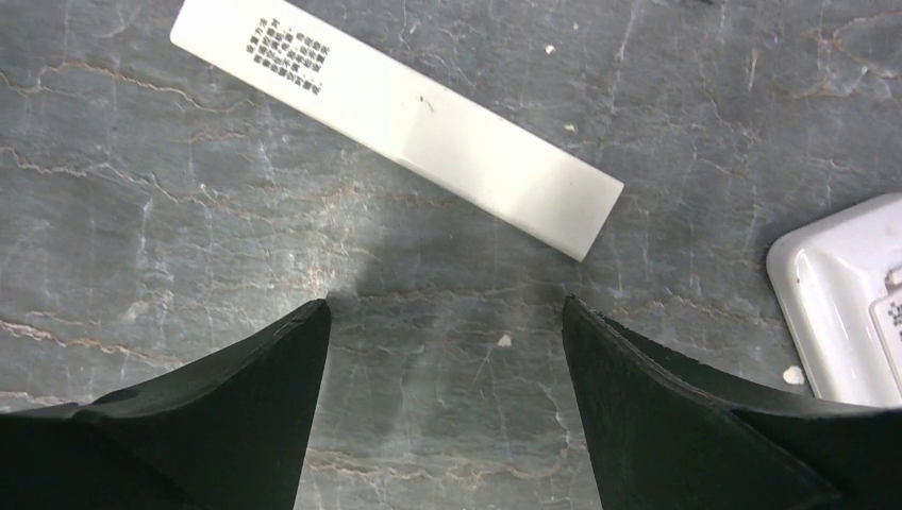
right of the claw: the thin white strip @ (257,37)?
Answer:
no
how far ahead of the gripper tips is the thin white strip along its axis
Give it in cm. Just the number.
Answer:
6.5
